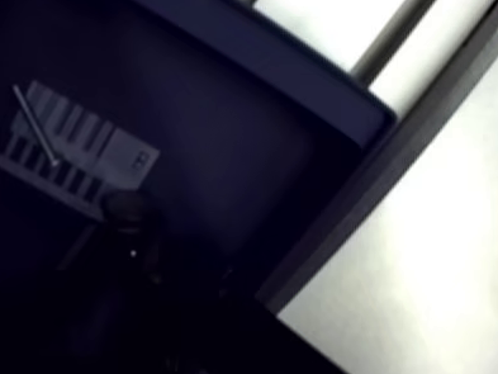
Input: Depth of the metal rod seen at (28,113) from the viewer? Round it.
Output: 15 cm
